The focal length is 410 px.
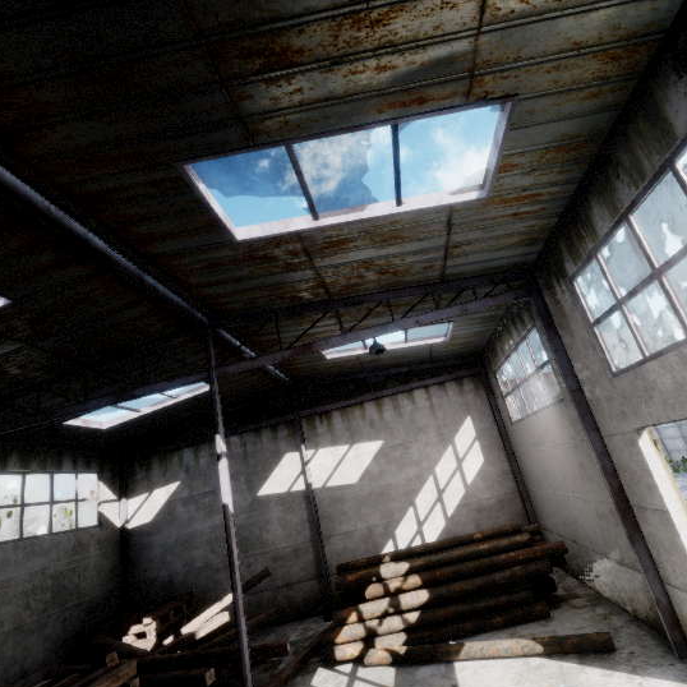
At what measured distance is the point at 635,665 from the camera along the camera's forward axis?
716 cm

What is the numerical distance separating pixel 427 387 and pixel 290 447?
20.3 ft

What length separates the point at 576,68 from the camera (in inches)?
183

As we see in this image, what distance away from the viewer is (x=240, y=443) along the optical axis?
1754 cm

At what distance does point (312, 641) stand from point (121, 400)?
8677 mm

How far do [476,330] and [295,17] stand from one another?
11268mm

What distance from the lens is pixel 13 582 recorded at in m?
12.5

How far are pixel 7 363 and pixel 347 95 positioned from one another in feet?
31.2

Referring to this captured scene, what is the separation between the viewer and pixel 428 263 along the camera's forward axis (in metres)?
8.83

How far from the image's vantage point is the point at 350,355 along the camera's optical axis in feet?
48.2

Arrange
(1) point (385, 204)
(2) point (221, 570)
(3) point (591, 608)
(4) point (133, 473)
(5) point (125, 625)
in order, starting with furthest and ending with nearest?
(4) point (133, 473) → (2) point (221, 570) → (5) point (125, 625) → (3) point (591, 608) → (1) point (385, 204)

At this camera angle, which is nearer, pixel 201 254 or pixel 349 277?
pixel 201 254

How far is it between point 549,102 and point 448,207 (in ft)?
7.19

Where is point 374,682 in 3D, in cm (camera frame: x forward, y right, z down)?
(910, 71, 746)

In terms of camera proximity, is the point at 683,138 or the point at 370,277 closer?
the point at 683,138

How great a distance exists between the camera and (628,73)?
476cm

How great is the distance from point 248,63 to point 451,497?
15.2 metres

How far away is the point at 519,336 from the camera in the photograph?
1154 cm

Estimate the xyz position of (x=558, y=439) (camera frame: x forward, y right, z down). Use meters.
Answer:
(10.57, 5.70, 2.54)

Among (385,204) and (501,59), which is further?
(385,204)

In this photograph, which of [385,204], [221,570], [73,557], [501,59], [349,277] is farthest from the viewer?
[221,570]

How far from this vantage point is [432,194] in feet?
22.6

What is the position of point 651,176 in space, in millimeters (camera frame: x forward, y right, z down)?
(5122, 4034, -2176)
